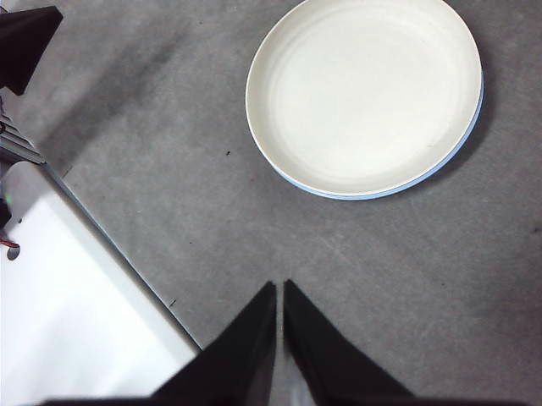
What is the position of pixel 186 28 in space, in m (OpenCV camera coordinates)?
(-0.110, -0.210, 0.462)

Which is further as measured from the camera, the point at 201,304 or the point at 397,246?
the point at 201,304

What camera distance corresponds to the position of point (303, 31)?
38.7cm

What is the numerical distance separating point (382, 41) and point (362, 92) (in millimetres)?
55

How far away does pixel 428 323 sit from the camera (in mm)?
291

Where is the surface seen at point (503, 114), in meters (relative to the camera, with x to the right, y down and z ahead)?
(0.186, -0.072, 0.317)

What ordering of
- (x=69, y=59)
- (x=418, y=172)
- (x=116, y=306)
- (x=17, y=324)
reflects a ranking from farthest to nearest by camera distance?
(x=69, y=59), (x=17, y=324), (x=116, y=306), (x=418, y=172)

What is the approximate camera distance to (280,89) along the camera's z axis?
1.264ft

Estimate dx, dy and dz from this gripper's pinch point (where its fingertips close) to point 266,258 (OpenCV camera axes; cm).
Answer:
(-1.1, 2.2, 22.6)

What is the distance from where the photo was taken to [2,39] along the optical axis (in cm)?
31.5

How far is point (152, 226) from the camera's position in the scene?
398mm

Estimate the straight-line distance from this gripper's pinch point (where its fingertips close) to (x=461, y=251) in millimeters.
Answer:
224

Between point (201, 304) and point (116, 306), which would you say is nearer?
point (201, 304)

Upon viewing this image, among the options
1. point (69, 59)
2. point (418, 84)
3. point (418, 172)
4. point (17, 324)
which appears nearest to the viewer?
point (418, 172)

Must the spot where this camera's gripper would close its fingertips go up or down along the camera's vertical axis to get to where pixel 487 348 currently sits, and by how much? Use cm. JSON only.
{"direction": "down", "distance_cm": 7.5}

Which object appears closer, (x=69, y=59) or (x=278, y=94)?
(x=278, y=94)

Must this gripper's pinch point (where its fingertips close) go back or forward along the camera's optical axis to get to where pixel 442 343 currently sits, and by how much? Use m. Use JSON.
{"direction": "forward", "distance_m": 0.161}

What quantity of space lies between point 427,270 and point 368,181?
8.5 centimetres

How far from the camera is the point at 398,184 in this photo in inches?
12.19

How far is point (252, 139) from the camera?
390mm

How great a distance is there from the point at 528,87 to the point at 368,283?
210 millimetres

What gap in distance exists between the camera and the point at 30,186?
0.463 meters

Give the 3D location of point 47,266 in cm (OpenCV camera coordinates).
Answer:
(-25.2, 7.1, 42.0)

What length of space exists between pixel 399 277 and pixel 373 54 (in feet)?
0.688

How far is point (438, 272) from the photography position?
0.298m

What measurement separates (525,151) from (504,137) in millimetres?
19

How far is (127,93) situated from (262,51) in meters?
0.190
